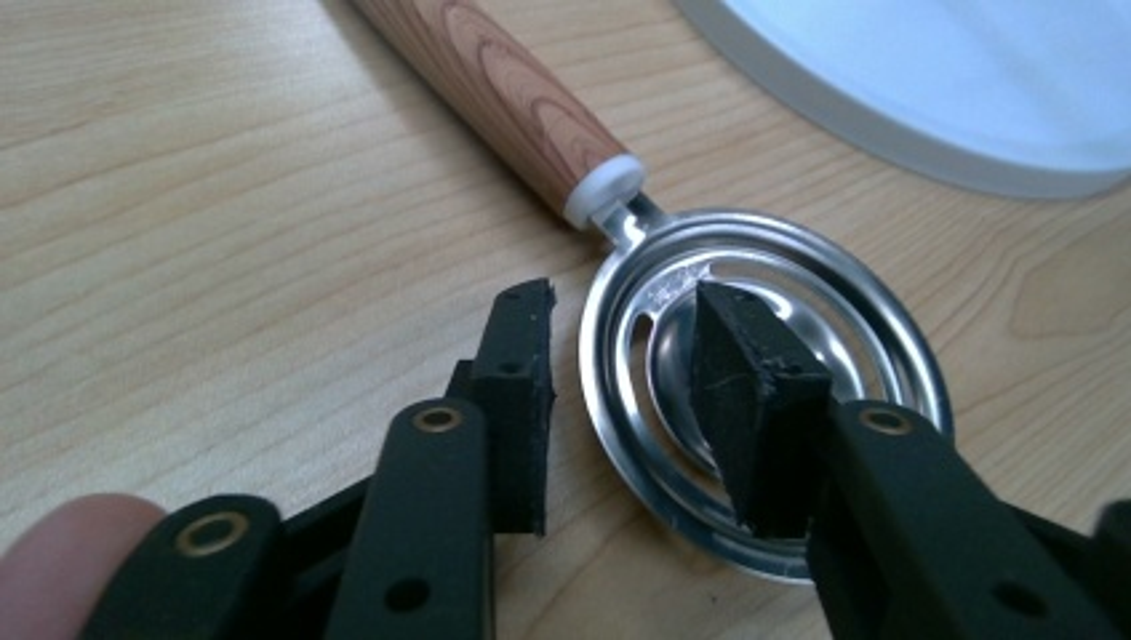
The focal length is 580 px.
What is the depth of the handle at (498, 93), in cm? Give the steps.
Physical size ≈ 1.9 cm
Endpoints: (470, 122), (534, 58)
Size in the image = √((534 − 470)² + (122 − 58)²) = 91 px
Depth = focal length × physical size ÷ size in the image = 580 × 1.9 ÷ 91 = 12.1 cm
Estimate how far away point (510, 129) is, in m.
0.12
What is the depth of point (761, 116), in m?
0.16
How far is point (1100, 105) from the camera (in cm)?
18.8
